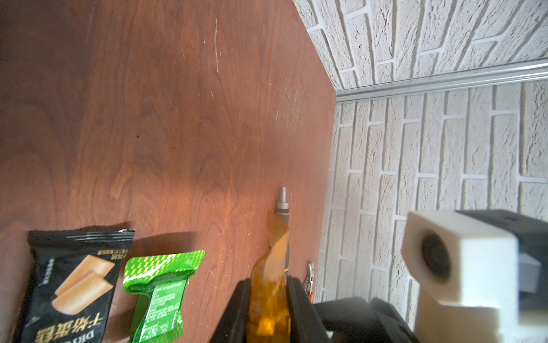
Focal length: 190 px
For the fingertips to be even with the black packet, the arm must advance 0.9 in.
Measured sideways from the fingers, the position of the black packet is 5.1 in left.
